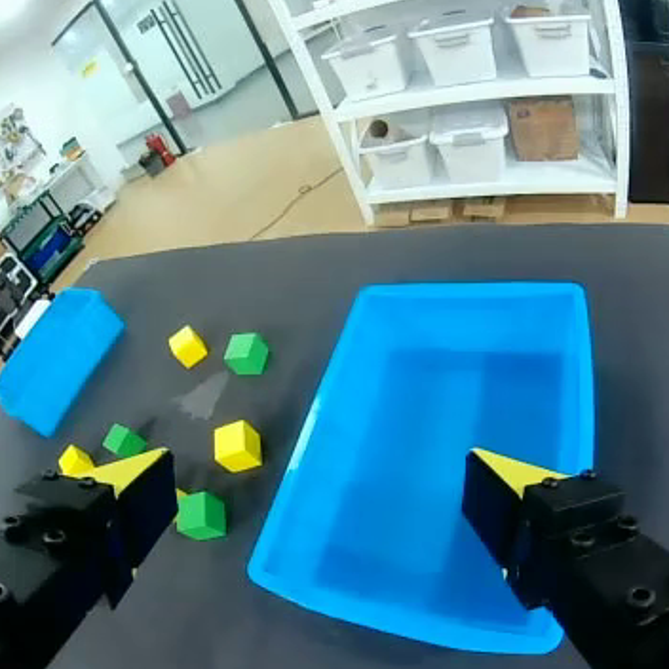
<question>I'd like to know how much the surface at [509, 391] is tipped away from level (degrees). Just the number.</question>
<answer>1</answer>
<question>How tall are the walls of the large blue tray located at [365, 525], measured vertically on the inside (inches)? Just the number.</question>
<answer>2.7</answer>
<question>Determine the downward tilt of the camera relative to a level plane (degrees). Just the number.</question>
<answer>45</answer>
